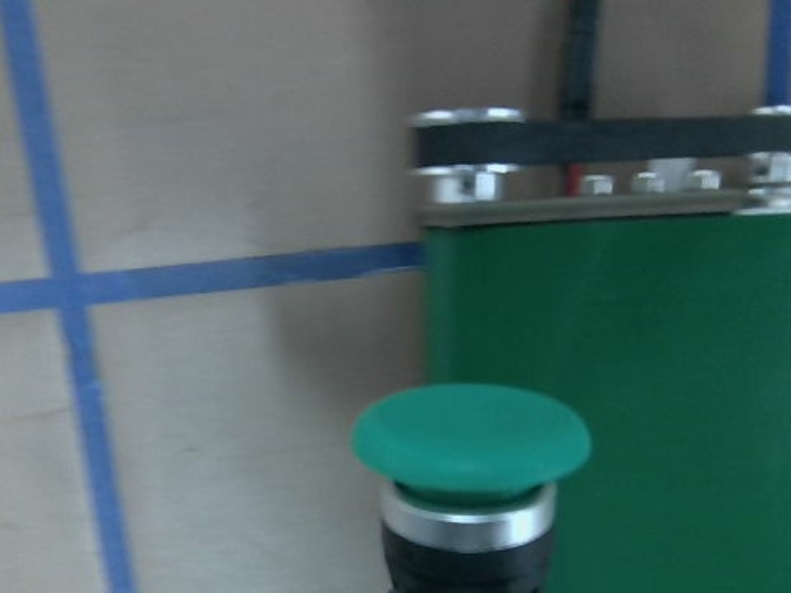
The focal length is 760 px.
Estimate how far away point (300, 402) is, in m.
0.268
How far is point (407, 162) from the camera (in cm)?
25.1
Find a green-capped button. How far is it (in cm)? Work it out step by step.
Position in the image: (445, 440)
Opposite edges: (353, 442), (589, 442)
Span in pixels = 589 - 353 = 236 px
Actual span ≈ 4.5 cm
Distance from the camera = focal length · actual span / span in pixels = 760 · 4.5 / 236 = 14.5 cm
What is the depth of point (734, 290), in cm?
19.9
